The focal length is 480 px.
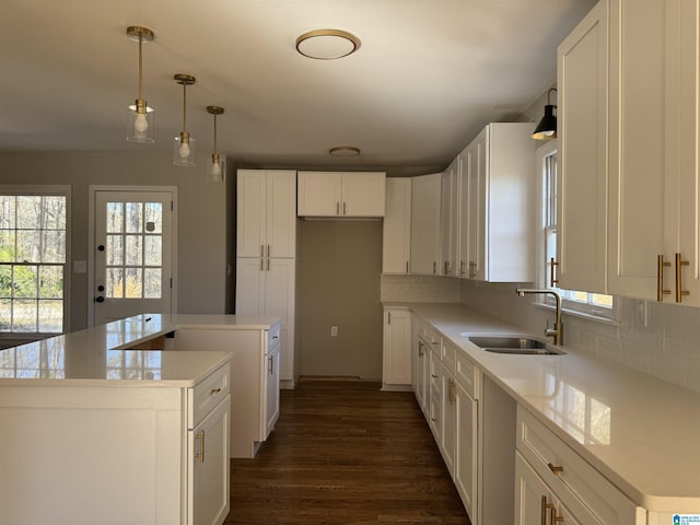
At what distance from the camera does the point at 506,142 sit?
3006 millimetres

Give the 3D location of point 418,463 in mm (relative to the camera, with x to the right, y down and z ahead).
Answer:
(454, 1334, 3176)

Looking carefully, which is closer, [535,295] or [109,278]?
[535,295]

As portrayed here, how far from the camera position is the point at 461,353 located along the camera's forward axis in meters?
2.50

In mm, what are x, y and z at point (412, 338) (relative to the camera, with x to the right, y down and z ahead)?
(623, 753, 4734)

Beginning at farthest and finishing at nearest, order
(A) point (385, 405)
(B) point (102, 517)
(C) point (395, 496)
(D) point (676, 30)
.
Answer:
(A) point (385, 405) > (C) point (395, 496) > (B) point (102, 517) > (D) point (676, 30)

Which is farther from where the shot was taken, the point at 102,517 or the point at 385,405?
the point at 385,405

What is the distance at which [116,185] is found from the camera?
4883mm

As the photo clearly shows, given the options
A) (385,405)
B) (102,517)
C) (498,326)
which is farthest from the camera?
(385,405)

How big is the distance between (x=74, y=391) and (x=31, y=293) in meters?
3.92

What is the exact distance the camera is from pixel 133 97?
319 centimetres

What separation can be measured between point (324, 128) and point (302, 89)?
34.1 inches

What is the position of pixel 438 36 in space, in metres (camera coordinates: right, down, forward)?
(0.42, -1.08, 2.28)

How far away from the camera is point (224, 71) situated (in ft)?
8.95

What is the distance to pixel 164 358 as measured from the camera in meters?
2.11

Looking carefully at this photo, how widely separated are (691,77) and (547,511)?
4.08 feet

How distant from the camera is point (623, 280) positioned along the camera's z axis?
1.49m

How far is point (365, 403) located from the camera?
455 cm

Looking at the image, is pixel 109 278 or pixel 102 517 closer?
pixel 102 517

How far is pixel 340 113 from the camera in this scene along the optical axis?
345 cm

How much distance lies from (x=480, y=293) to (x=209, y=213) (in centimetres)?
279

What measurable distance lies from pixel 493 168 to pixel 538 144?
0.99 ft

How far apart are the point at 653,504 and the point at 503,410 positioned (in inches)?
50.7
